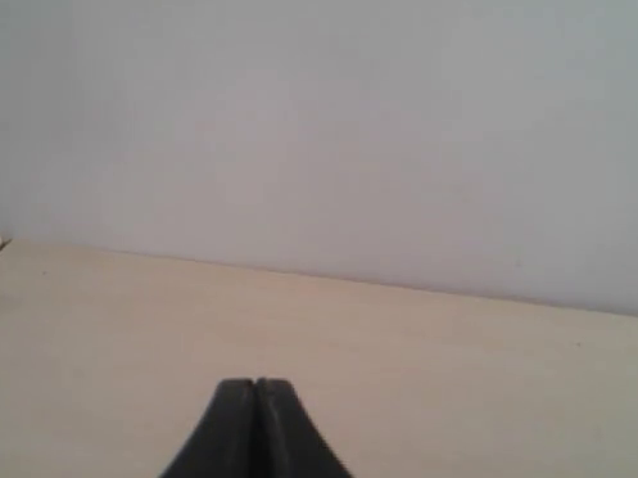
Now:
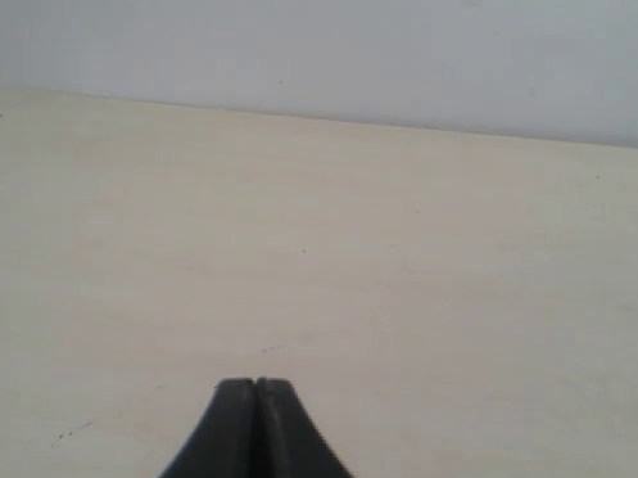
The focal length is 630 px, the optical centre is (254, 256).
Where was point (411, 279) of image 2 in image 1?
[414, 449]
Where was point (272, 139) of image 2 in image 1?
[287, 299]
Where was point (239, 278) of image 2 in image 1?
hidden
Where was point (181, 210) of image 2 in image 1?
[207, 373]
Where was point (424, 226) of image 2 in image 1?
[425, 393]
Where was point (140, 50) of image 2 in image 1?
[171, 217]
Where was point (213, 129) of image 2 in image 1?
[234, 287]
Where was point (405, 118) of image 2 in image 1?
[404, 279]
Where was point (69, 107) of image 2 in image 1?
[106, 265]
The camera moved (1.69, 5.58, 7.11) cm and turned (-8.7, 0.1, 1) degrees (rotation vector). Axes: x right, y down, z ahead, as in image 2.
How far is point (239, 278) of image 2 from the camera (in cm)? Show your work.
Match in image 1: hidden, so can't triangulate
Depth ≈ 43.8 cm
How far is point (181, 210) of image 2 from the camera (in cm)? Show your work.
Match in image 1: (207, 373)
Lens distortion: small
Without the rotation = (207, 373) rotated by (8.7, -0.1, -1) degrees = (208, 277)
Parallax in y = 277 - 210 = 67 px
Pixels from centre = 277 - 256 = 21 px
Depth = (focal length · move down - pixels from centre · move ahead) / parallax = (630 · 5.58 - 21 · 7.11) / 67 = (3515.4 - 149.31) / 67 = 3366.09 / 67 = 50.2 cm
